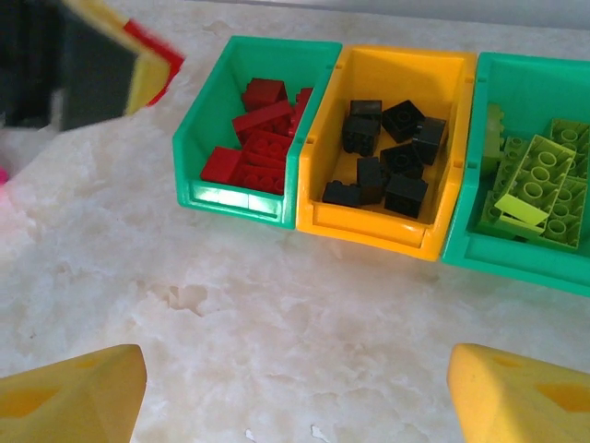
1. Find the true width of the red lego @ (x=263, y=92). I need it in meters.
Around 0.050 meters across.
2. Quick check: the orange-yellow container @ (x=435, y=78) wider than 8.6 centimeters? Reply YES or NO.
YES
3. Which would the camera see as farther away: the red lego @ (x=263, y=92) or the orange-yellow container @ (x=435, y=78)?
Looks like the red lego.
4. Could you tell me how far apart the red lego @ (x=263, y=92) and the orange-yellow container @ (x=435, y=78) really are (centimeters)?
Approximately 17.6 centimeters.
